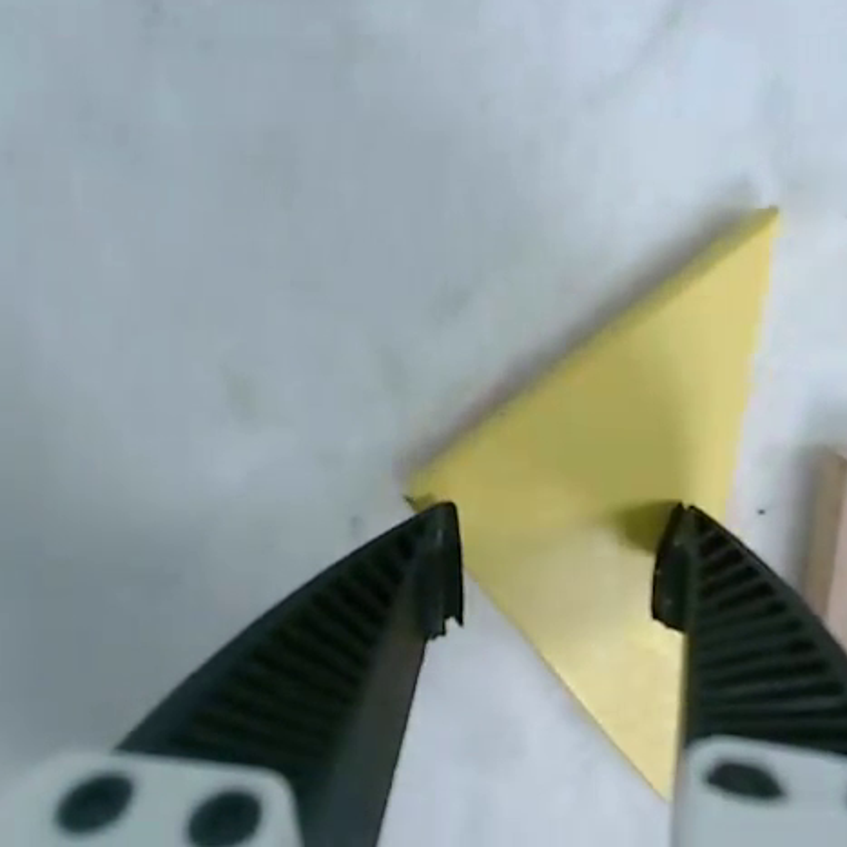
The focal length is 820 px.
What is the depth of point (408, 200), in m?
0.130
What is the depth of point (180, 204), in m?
0.132
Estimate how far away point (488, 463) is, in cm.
13.4
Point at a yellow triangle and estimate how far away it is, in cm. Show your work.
Location: (564, 479)
Edges: (448, 449), (724, 503)
Size in pixels = sqrt((724 - 448)^2 + (503 - 449)^2) = 281 px
True size ≈ 4.7 cm
Depth = focal length * true size / size in pixels = 820 * 4.7 / 281 = 13.7 cm
